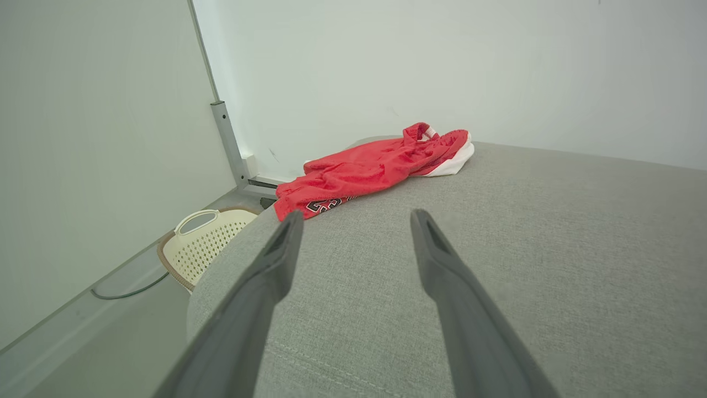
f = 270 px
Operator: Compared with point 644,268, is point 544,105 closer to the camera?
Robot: nope
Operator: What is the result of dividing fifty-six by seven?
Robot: Fifty-six divided by seven is eight.
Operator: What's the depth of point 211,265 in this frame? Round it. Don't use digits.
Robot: thirty-two centimetres
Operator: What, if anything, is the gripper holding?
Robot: The gripper is not holding anything.
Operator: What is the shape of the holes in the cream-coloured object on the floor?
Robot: Small and roughly round
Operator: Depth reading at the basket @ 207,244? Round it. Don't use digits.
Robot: seventy-four centimetres
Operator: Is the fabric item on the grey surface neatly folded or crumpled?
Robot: Crumpled
